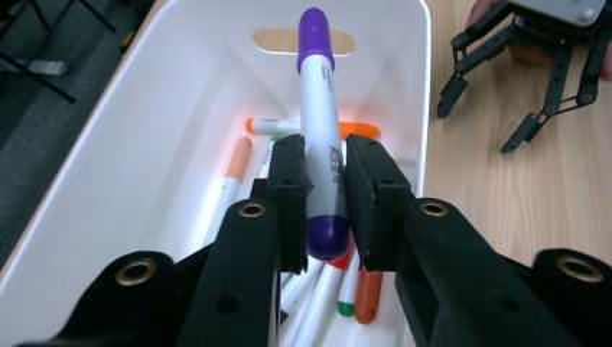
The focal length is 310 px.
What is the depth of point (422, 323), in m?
0.069
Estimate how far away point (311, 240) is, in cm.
9.9
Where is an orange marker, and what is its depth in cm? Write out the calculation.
Pixel: (365, 292)
Edge pixels: (356, 294), (379, 298)
Size in pixels = √((379 - 356)² + (298 - 294)²) = 23 px
Actual size ≈ 1.7 cm
Depth = focal length · actual size / size in pixels = 310 · 1.7 / 23 = 22.9 cm
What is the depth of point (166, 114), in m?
0.239
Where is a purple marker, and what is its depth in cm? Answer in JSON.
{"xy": [328, 236], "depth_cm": 9.7}
